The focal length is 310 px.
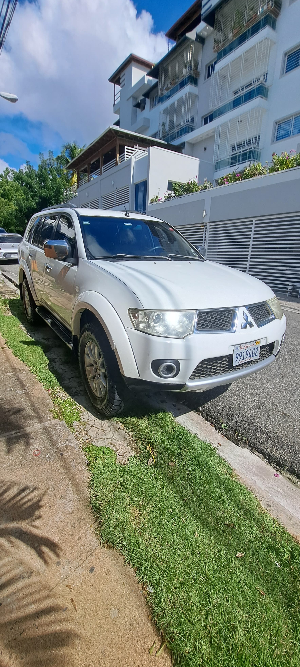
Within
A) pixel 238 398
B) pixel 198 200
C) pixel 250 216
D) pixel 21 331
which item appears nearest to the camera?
pixel 238 398

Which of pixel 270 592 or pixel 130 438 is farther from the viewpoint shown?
pixel 130 438

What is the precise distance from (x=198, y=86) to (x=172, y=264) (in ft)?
86.3

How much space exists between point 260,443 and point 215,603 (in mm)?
1354

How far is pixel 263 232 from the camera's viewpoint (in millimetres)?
11243

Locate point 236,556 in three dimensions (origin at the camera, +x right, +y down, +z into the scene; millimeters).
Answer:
(432, 1111, 1563)

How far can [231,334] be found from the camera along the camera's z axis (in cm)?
227

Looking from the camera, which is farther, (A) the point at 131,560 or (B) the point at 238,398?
(B) the point at 238,398

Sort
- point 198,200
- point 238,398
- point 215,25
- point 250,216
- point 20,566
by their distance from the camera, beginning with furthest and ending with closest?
1. point 215,25
2. point 198,200
3. point 250,216
4. point 238,398
5. point 20,566

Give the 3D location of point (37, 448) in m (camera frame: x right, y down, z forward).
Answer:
(-0.84, 0.87, 2.36)

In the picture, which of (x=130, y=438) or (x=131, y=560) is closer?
(x=131, y=560)

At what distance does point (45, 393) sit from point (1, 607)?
1.97 metres

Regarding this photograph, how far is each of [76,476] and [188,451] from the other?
0.81 meters

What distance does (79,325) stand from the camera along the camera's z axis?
296 centimetres

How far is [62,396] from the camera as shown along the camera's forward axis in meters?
3.12

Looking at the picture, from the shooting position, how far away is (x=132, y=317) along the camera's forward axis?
216 cm

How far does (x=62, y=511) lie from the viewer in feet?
5.97

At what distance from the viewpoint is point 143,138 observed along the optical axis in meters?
21.0

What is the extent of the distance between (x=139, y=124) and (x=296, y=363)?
3147 centimetres

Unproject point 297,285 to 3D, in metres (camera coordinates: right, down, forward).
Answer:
(4.82, -1.57, 10.24)

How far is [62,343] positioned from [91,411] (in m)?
2.00

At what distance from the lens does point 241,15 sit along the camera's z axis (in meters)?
18.2

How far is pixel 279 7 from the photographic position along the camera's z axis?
16261mm
